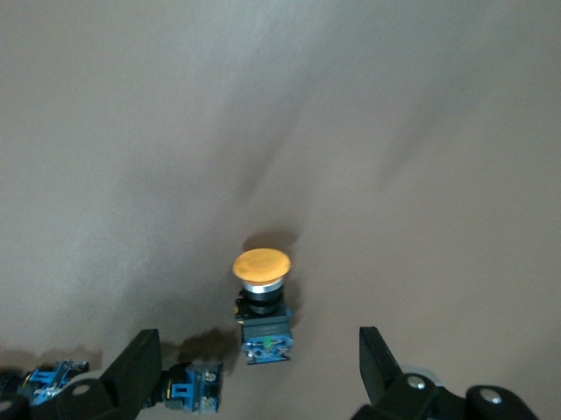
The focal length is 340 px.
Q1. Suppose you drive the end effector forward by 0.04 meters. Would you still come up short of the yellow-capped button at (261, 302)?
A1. yes

